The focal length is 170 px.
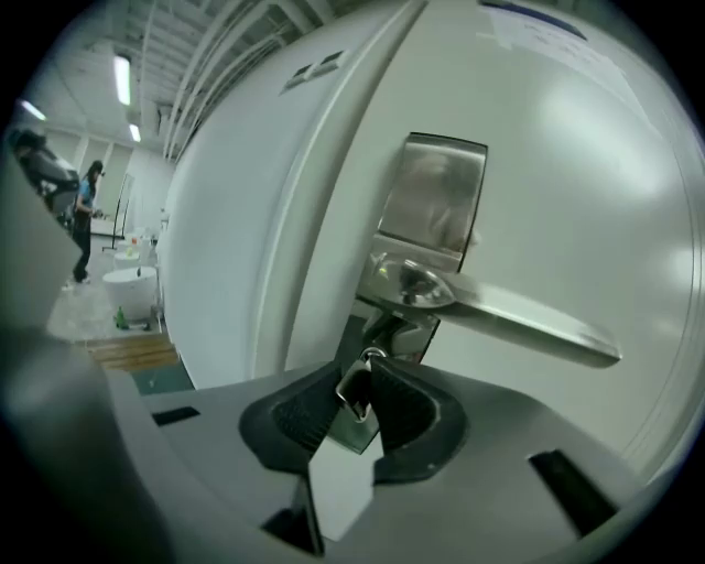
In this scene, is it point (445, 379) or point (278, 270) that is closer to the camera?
point (445, 379)

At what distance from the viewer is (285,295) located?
227mm

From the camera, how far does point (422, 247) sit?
0.372ft

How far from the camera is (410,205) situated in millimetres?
117

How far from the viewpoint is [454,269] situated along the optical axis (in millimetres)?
104

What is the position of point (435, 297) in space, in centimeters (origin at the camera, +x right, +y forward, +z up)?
(5.4, 10.4, -1.3)

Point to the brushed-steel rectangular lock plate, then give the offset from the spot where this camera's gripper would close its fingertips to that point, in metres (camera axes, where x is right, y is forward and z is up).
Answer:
(431, 203), offset (0.064, 0.004, 0.108)

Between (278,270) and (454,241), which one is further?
(278,270)

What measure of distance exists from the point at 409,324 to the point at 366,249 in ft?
0.234

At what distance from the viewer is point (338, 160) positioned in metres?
0.196

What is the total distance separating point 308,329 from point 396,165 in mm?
182

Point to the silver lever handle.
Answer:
(530, 321)

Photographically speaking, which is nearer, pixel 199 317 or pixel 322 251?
pixel 322 251

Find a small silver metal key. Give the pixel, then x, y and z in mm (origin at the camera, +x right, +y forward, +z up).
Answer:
(354, 398), at (0, 96, -79)

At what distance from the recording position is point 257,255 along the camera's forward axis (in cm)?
28.6

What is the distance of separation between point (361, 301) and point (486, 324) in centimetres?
9.8

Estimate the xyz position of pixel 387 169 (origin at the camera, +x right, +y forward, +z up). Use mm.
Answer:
(30, 136, 101)

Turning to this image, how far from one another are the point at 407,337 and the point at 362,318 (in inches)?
1.44

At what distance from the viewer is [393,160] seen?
0.133 meters

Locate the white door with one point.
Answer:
[572,153]

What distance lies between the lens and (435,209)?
0.109m
